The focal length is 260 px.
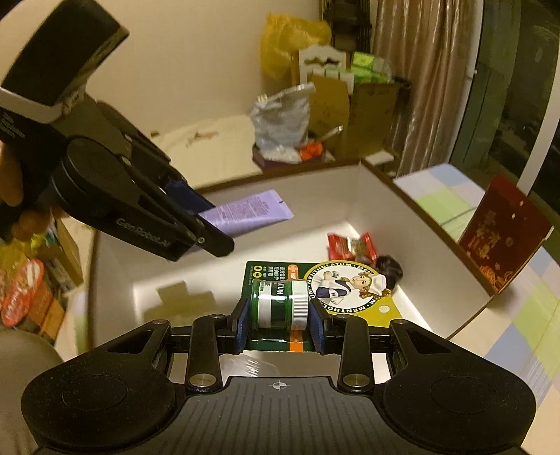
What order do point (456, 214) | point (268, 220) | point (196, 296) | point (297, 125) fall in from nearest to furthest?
point (268, 220) < point (196, 296) < point (456, 214) < point (297, 125)

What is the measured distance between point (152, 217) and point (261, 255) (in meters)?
0.24

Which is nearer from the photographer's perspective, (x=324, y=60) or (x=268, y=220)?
(x=268, y=220)

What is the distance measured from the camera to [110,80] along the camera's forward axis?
1001mm

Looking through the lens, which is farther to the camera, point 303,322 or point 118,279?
point 118,279

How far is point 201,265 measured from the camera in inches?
13.24

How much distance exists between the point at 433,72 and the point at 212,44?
1233 millimetres

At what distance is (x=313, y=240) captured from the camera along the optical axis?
0.37m

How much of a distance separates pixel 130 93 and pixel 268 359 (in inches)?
59.81

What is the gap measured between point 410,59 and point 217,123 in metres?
1.32

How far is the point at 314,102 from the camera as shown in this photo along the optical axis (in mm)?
1058

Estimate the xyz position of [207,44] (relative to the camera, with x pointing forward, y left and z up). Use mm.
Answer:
(1096, 392, 1080)

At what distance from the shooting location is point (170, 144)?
1244mm

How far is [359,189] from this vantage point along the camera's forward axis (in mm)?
343

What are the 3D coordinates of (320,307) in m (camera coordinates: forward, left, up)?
(0.116, -0.019, -0.030)

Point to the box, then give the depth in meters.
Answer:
(431,227), 0.243 meters

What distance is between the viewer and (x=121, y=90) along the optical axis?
107.5 centimetres

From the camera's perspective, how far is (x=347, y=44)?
139.4 centimetres
